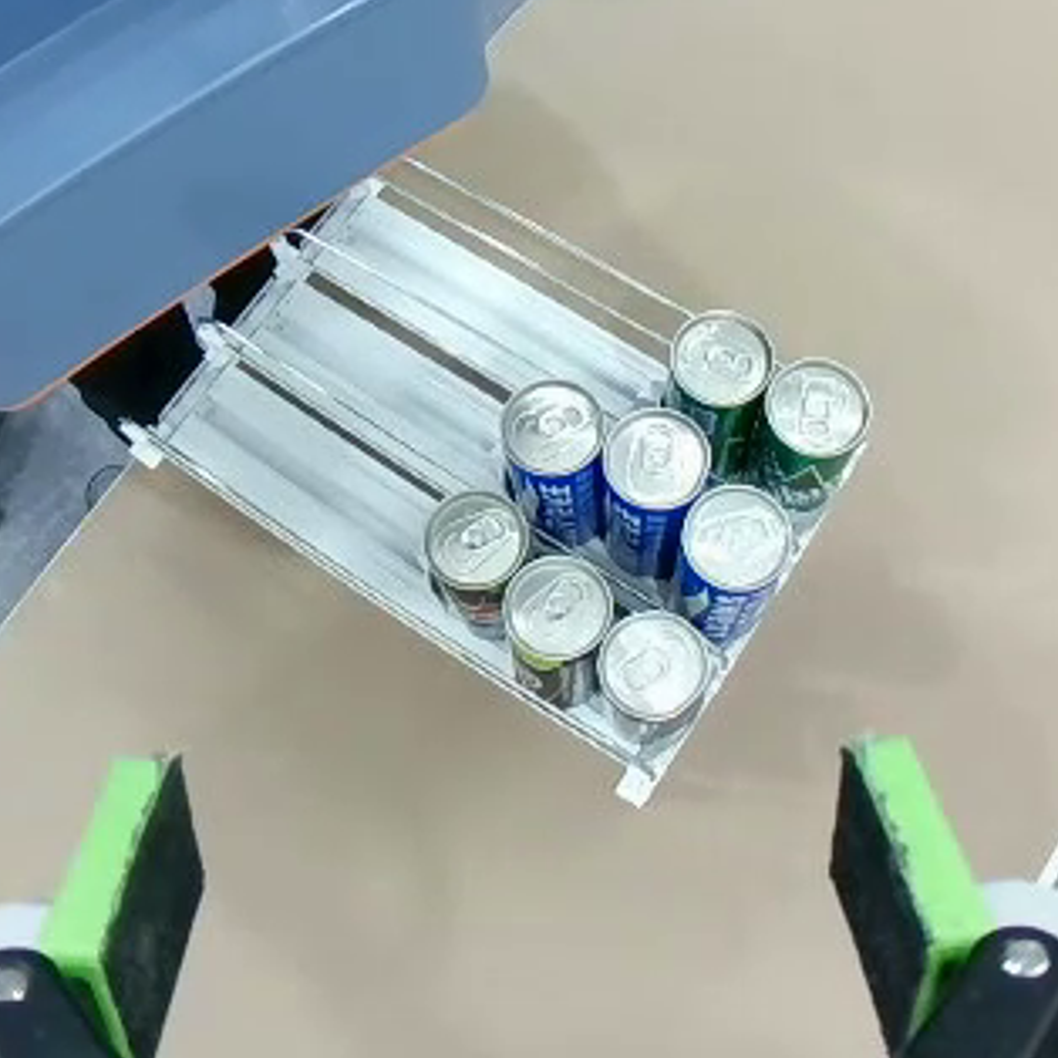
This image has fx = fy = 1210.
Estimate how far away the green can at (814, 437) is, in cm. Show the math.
True size ≈ 5.0 cm
Edges: (764, 412), (854, 457)
Apparent size = √((854 - 764)² + (457 - 412)²) = 101 px
Depth = focal length × true size / apparent size = 1210 × 5.0 / 101 = 59.9 cm
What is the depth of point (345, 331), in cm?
76.2
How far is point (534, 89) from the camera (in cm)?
83.0
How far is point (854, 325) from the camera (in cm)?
74.6
